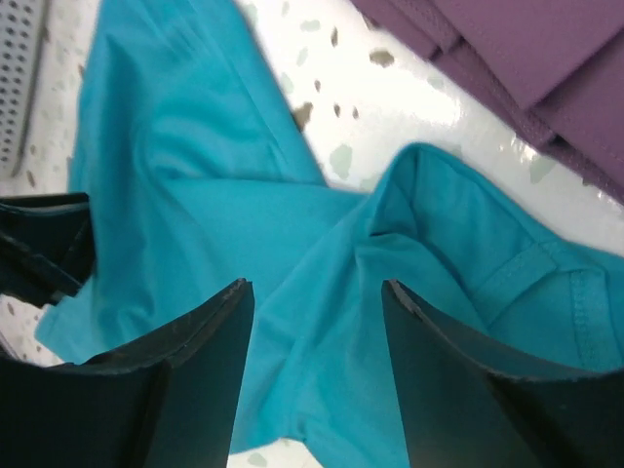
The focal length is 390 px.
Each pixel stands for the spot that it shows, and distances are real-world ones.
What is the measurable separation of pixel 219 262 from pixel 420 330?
19.1 cm

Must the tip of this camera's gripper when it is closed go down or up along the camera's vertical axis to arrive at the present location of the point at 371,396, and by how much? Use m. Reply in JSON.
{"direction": "down", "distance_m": 0.064}

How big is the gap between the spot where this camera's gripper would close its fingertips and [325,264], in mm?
68

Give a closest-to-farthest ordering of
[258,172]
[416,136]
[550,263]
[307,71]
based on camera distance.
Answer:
[550,263]
[416,136]
[307,71]
[258,172]

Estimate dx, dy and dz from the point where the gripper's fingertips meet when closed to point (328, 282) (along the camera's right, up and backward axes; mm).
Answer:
(6, -5, -58)

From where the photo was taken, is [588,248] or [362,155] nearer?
[588,248]

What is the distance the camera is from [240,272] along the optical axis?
254 millimetres

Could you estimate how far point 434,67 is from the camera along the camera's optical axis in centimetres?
18.5

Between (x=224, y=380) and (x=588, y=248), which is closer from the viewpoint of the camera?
(x=224, y=380)

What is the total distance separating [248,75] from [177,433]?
21.3 cm

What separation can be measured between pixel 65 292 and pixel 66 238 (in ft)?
0.13

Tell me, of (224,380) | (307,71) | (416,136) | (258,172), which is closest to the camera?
(224,380)

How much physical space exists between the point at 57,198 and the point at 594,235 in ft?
1.20

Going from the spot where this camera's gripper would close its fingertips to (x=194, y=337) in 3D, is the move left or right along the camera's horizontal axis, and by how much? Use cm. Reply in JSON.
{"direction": "left", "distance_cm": 2.7}

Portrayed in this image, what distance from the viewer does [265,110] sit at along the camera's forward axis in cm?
23.1

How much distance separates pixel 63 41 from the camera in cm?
34.6

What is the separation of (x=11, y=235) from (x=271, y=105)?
0.19 meters

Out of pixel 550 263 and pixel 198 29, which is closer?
pixel 550 263

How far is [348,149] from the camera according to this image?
21.5 cm

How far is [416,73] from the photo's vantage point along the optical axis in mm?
189

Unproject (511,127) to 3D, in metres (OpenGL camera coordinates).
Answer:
(0.082, 0.048, -0.164)

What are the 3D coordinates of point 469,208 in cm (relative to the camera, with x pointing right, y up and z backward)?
(7.0, 1.5, -17.9)

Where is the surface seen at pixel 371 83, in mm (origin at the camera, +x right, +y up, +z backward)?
(28, 83, -202)

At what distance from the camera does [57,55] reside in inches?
13.98

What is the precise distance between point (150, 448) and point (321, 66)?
0.20m

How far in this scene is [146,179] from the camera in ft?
0.97

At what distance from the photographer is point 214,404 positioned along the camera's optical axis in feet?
0.32
